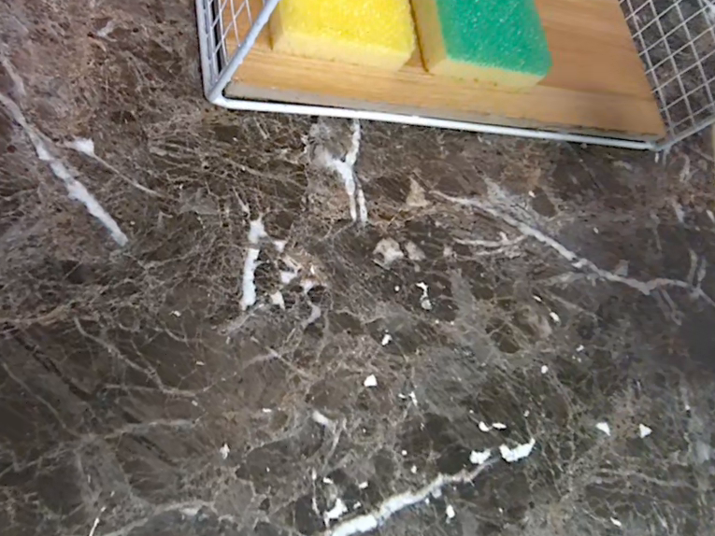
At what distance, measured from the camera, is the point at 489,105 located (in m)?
0.352

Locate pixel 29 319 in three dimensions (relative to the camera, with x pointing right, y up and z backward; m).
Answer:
(-0.117, -0.017, -0.210)

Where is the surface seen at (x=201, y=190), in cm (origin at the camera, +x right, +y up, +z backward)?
(-6.9, 3.2, -26.3)

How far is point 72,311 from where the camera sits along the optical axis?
21.9 centimetres

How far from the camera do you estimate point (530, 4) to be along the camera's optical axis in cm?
36.5

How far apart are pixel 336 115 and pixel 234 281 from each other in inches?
3.87

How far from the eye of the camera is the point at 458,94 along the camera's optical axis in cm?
34.3

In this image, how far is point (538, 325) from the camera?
0.340m

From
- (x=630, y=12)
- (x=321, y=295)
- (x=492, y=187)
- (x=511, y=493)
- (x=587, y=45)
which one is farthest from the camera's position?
(x=630, y=12)

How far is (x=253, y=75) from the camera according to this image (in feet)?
0.909

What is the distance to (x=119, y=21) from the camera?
0.265 metres

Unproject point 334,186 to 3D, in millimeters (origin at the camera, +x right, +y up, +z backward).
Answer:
(-14, 37, -301)

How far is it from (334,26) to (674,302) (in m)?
0.253

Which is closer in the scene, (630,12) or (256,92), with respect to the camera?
(256,92)

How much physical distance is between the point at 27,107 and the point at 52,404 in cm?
11.0

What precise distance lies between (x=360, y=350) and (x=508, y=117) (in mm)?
157

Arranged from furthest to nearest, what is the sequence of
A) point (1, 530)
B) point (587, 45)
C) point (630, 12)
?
point (630, 12) > point (587, 45) > point (1, 530)

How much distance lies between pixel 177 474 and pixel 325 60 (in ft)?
0.611

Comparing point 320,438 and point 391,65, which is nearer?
point 320,438

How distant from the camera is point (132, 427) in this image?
0.219m

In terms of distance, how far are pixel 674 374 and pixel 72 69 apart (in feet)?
1.126

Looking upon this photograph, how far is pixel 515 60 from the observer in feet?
1.129

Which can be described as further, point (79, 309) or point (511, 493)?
point (511, 493)
